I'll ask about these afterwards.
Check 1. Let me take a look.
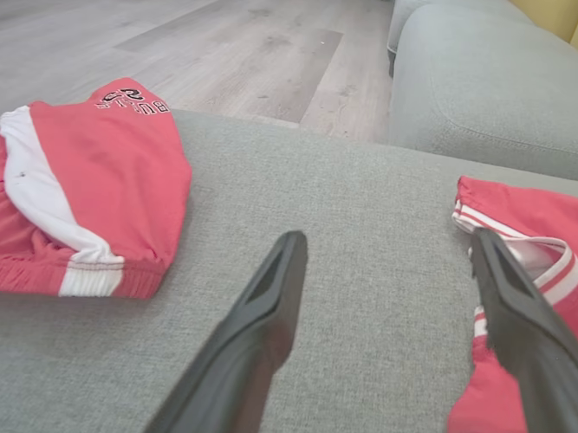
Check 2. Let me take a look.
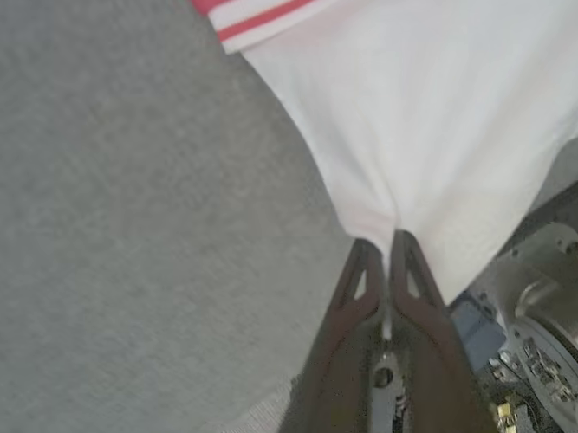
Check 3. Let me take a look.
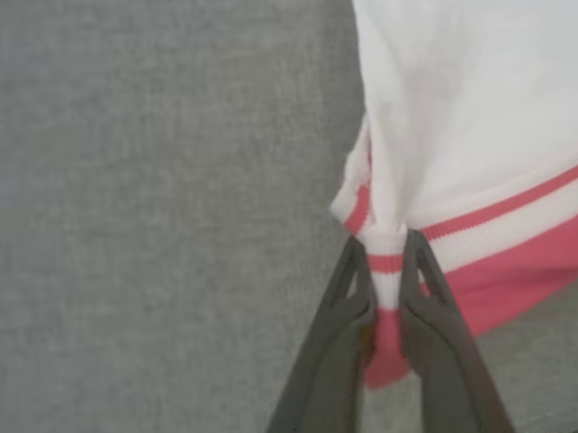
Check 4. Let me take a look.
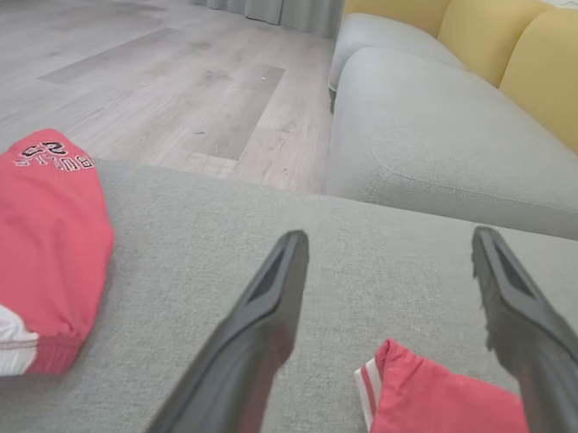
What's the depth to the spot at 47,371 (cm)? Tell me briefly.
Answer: Estimated at 23.2 cm.
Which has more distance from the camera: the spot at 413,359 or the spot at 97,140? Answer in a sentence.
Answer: The spot at 97,140 lies farther out.
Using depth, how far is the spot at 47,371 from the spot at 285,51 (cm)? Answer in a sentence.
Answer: I get 277.9 cm.
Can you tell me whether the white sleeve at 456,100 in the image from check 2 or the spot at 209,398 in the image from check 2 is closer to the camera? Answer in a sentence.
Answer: The white sleeve at 456,100 in the image from check 2 is the nearer one.
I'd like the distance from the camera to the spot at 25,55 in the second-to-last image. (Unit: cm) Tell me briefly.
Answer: Roughly 12.8 cm.
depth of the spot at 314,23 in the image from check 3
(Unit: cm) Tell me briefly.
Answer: Approximately 12.7 cm.
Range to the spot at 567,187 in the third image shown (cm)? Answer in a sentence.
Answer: That's 11.6 cm.
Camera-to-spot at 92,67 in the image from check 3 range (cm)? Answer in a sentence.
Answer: The depth is 12.7 cm.
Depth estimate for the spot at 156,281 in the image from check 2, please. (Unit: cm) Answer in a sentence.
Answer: It's 18.9 cm away.
